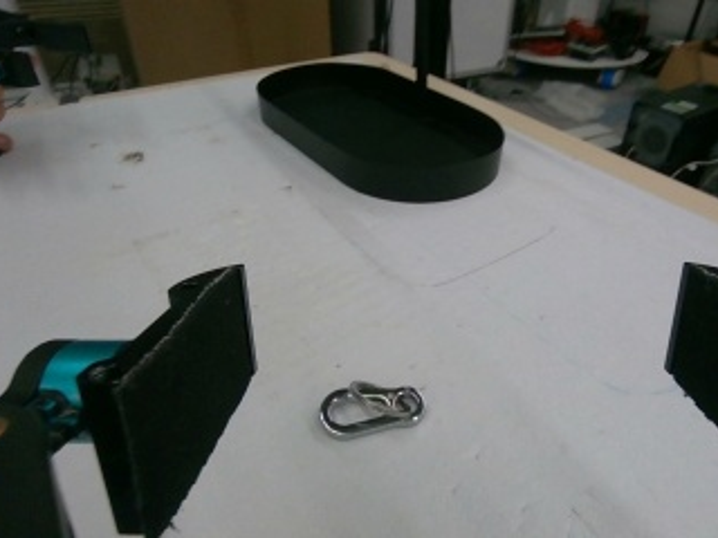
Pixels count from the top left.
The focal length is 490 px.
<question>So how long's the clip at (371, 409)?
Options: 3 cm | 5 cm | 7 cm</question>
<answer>5 cm</answer>
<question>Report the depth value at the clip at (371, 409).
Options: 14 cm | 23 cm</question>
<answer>23 cm</answer>
